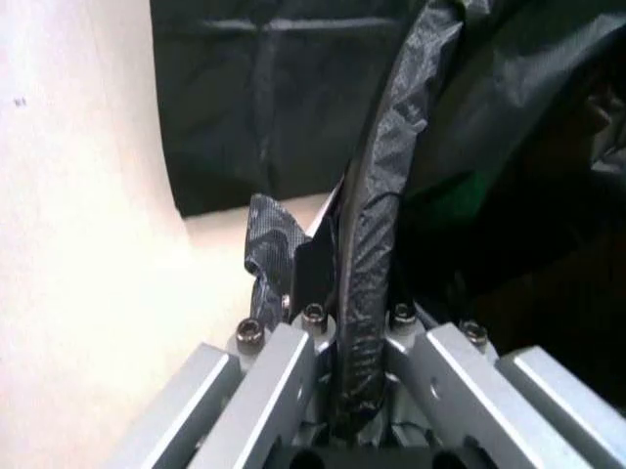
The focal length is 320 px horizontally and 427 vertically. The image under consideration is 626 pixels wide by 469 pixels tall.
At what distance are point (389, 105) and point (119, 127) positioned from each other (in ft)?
0.863

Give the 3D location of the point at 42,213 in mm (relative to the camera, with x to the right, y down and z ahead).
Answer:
(-234, -15, 273)

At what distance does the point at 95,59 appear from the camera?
0.820 feet

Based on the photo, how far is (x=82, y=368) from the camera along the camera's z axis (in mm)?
326

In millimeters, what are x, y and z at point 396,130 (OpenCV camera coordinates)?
(23, -22, 87)

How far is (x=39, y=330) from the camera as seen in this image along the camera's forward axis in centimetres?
30.2

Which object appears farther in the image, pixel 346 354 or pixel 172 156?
pixel 172 156

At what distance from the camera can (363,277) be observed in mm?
87

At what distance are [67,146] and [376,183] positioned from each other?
11.29 inches

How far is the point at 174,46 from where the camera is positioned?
0.232 metres

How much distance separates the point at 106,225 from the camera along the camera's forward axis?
0.290m

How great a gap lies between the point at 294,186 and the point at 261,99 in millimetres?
68

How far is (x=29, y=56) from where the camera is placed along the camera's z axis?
239mm

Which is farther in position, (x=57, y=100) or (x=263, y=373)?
(x=57, y=100)

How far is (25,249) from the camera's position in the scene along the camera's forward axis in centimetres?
27.8

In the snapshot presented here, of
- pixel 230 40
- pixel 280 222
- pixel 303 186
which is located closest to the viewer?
pixel 280 222

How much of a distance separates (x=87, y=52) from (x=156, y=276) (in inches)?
6.17

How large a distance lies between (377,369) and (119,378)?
0.350 meters

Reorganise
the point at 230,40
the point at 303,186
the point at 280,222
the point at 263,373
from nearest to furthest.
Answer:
the point at 263,373
the point at 280,222
the point at 230,40
the point at 303,186

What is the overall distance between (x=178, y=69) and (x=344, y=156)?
0.153m

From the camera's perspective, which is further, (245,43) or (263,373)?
(245,43)

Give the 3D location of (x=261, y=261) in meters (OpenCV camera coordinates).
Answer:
(-0.021, 0.008, 0.132)

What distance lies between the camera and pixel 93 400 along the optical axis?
0.340 m
